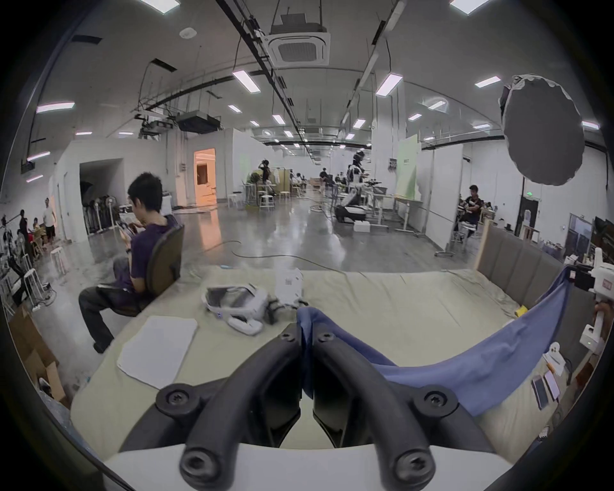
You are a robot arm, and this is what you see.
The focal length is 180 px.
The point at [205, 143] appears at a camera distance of 542.1 centimetres.
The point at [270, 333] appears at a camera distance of 58.4 centimetres.
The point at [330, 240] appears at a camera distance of 294.5 centimetres.
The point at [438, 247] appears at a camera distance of 257.7 centimetres.
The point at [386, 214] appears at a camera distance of 470.6 centimetres.
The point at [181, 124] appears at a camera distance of 420.1 centimetres.
